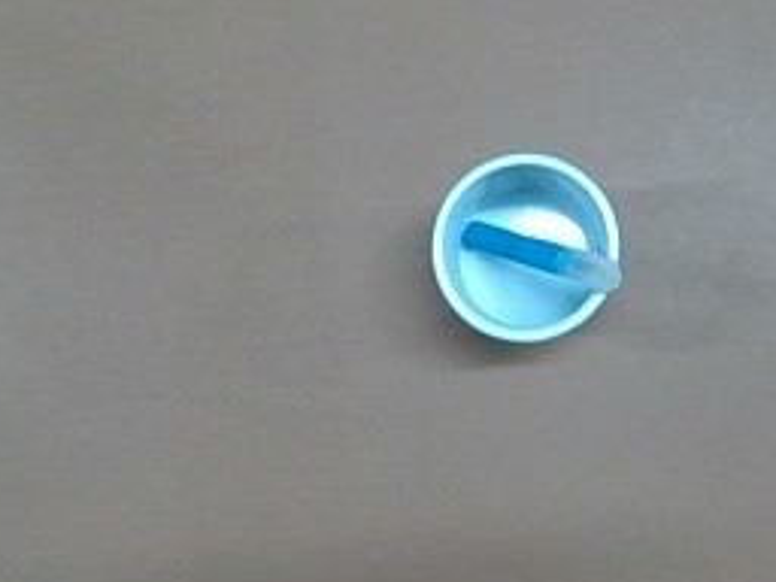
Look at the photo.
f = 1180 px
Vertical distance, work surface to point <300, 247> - 0.0 cm
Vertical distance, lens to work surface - 66.9 cm
